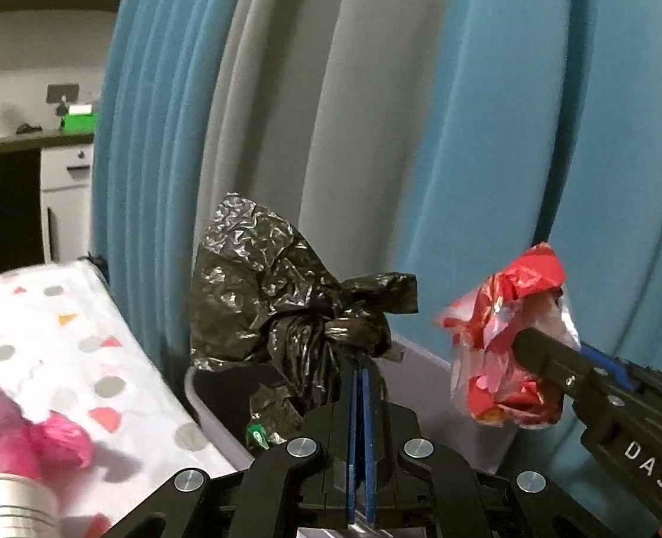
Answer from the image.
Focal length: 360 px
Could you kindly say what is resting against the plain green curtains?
The curtains are blue and grey, not green.

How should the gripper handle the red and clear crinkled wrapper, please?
Hold it with a gentle but steady grip so the thin plastic neither tears nor slips.

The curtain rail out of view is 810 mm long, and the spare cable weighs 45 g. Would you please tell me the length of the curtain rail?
810 mm

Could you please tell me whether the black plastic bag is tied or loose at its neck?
Tied in a knot

How far would I have to move to get from the wrapper at (x=506, y=350) to the crumpled black trash bag at (x=270, y=291) in a straight line?
114mm

Who's farther from the camera here, the crumpled black trash bag at (x=270, y=291) or the wrapper at (x=506, y=350)?
The crumpled black trash bag

